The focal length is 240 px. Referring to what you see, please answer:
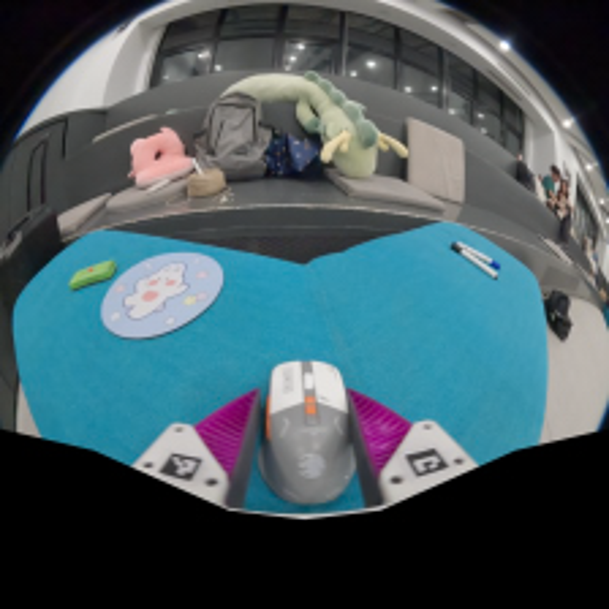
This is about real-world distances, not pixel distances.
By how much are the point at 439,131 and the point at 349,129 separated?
0.757 metres

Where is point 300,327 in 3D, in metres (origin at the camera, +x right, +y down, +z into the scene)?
(-0.005, 0.027, 0.265)

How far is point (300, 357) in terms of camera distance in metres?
0.232

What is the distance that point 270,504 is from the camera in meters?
0.122

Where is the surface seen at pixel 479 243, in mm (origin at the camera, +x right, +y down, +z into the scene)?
(568, -195, 597)

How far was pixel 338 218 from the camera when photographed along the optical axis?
2.235 ft

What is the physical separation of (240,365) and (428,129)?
1.504 meters

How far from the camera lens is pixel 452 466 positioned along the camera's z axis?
5.9cm

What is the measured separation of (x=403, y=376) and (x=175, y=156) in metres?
1.191

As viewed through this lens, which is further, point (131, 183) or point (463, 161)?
point (463, 161)

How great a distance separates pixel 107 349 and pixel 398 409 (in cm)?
32.4

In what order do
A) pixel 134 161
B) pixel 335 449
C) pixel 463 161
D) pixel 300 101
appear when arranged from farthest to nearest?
pixel 463 161 → pixel 300 101 → pixel 134 161 → pixel 335 449

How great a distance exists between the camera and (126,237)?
448 mm

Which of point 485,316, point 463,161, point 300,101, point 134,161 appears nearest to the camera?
point 485,316

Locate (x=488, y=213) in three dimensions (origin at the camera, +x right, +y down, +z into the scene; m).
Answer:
(1.299, -0.639, 1.206)

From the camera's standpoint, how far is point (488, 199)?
1291mm

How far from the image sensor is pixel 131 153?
67.3cm

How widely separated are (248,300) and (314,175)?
0.980 m

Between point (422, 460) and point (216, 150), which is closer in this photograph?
point (422, 460)

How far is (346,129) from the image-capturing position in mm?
723

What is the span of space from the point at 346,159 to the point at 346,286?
738mm

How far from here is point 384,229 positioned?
724mm

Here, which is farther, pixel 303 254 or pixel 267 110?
pixel 267 110
